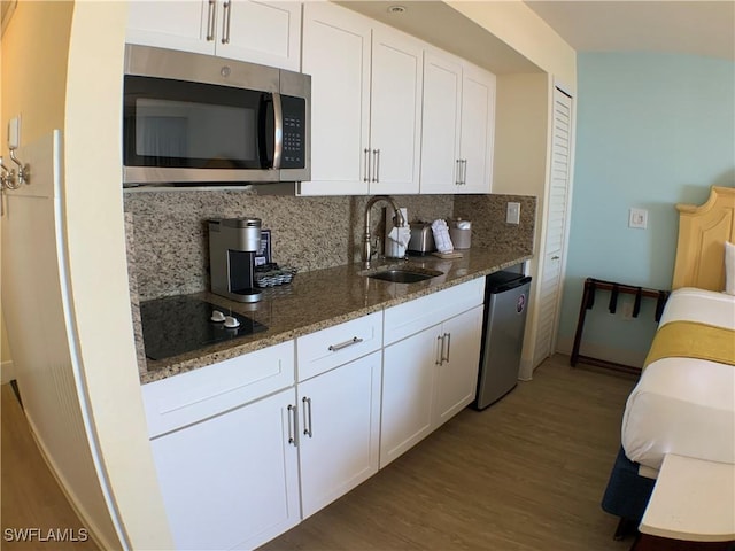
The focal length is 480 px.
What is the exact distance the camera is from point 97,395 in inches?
45.0

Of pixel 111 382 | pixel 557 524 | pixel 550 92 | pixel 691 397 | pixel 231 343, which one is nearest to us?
pixel 111 382

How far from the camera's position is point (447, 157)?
287cm

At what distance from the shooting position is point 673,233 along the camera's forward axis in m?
3.41

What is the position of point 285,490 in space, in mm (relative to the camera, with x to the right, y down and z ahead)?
(-292, 767, 1722)

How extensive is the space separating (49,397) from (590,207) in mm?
3567

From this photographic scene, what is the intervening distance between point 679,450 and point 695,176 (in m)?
2.34

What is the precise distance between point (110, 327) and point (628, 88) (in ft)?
12.0

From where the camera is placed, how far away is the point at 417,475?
2.33 metres

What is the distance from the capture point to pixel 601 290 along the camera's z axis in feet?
12.3

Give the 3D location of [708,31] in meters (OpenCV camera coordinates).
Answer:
(1.93, -1.38, 2.73)

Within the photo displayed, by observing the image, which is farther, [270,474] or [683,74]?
[683,74]

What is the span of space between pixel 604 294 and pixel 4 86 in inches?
154

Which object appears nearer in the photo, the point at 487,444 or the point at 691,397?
the point at 691,397

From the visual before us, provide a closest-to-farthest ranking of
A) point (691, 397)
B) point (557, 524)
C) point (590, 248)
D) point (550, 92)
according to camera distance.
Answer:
point (691, 397) < point (557, 524) < point (550, 92) < point (590, 248)

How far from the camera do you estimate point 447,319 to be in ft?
8.06

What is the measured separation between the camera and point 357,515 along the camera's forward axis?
2053mm

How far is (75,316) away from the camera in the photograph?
1098 mm

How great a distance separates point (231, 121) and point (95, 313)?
2.77ft

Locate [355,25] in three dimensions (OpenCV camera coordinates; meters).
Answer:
(-0.05, -1.09, 2.11)

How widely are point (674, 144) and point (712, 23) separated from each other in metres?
0.90

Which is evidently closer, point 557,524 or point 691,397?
point 691,397

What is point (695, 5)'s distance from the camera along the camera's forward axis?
2.42 metres
